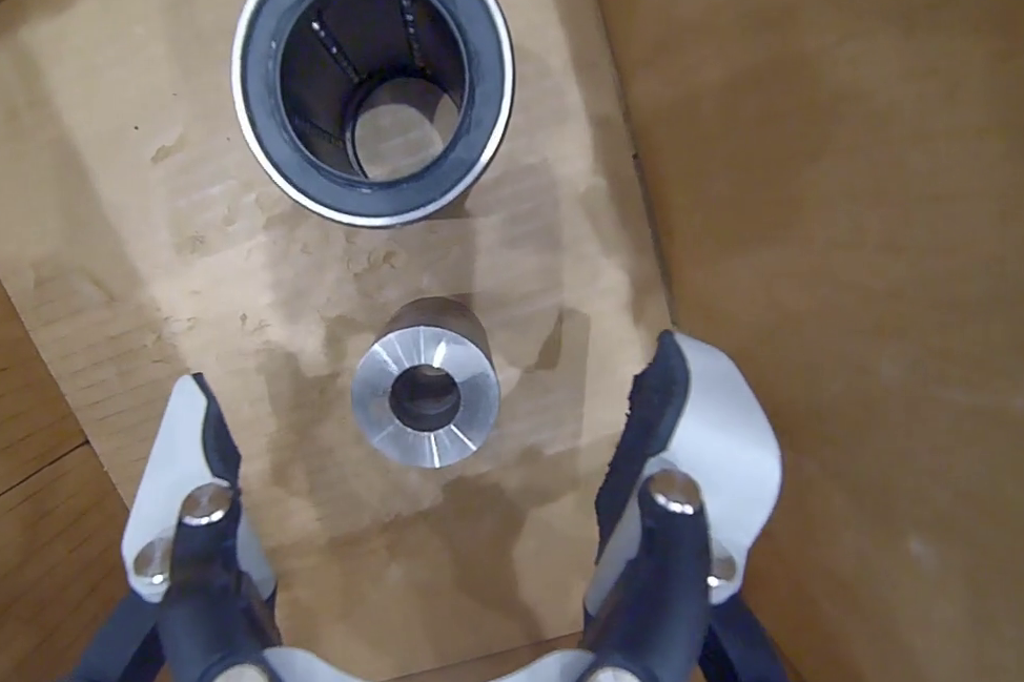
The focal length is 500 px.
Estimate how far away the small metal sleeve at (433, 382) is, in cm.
12.8
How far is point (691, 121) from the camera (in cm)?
11.7
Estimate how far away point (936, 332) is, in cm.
6.7
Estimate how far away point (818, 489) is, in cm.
11.3
